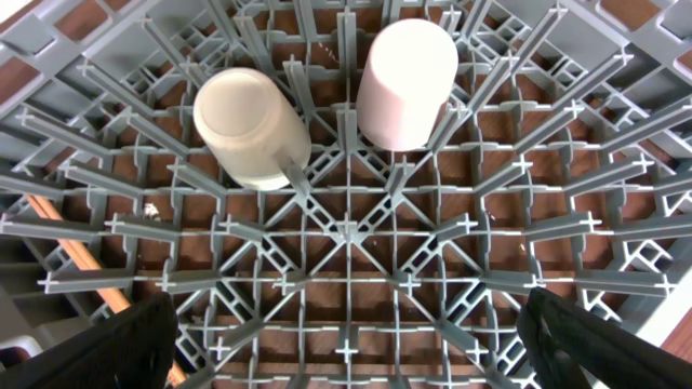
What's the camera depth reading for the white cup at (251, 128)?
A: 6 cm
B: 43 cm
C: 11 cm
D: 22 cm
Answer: D
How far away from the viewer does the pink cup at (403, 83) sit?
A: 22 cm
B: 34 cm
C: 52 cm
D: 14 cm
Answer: A
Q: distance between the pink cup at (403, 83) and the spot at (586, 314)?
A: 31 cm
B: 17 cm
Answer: B
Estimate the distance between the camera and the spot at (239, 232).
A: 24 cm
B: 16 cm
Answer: A
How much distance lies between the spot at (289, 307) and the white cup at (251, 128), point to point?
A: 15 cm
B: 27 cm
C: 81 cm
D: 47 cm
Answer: A
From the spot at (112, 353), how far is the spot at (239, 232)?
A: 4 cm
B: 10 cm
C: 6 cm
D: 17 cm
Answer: D
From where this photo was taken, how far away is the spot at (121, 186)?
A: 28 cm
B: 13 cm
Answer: A
